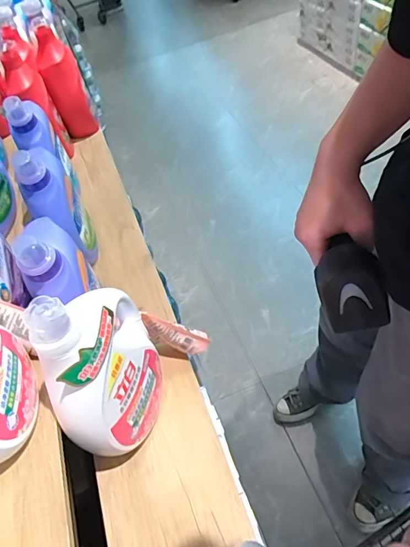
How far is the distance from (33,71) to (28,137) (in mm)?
386

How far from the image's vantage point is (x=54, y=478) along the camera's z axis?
0.55m

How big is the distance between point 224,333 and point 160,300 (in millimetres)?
856

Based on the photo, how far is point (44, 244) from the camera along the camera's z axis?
642mm

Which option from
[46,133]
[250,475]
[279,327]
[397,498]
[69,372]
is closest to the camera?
[69,372]

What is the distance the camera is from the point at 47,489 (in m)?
0.54

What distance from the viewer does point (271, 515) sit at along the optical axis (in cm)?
125.0

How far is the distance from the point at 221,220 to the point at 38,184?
1.49m

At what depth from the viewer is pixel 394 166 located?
62.7 cm

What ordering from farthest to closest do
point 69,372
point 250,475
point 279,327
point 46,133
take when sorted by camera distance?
point 279,327 → point 250,475 → point 46,133 → point 69,372

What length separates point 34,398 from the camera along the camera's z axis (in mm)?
589

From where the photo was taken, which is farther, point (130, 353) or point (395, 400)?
point (395, 400)

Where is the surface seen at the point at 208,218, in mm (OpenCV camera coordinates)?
(17, -303, 2263)

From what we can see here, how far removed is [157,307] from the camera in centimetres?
90.6

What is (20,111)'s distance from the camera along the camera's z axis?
3.192 ft

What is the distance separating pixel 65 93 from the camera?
4.399 ft

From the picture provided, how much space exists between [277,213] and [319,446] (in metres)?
1.25

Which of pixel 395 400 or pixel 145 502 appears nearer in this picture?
pixel 145 502

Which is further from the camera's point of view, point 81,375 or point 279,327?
point 279,327

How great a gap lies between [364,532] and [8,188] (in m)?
1.32

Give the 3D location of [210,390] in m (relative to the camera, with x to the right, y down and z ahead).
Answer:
(0.022, 0.444, 1.569)

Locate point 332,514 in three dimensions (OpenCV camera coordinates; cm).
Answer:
(38.0, 71.9, 123.6)

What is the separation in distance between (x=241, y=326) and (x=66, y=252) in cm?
114.7
